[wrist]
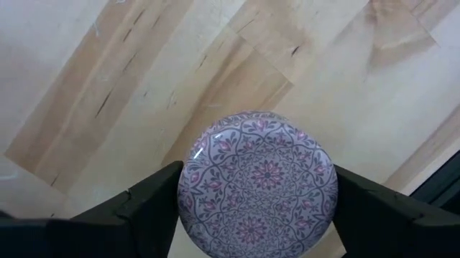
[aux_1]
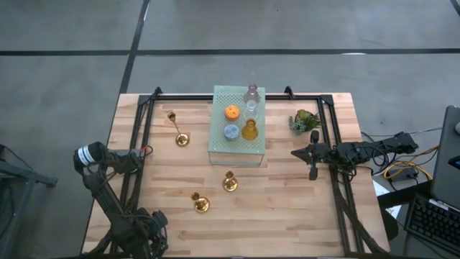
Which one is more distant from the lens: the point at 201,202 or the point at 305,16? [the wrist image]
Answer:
the point at 305,16
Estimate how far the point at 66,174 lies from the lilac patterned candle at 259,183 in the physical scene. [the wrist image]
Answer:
116 millimeters
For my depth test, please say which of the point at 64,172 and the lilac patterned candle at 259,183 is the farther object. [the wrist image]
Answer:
the point at 64,172
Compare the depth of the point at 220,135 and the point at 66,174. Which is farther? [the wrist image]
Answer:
the point at 66,174
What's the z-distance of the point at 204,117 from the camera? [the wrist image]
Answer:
132 millimeters
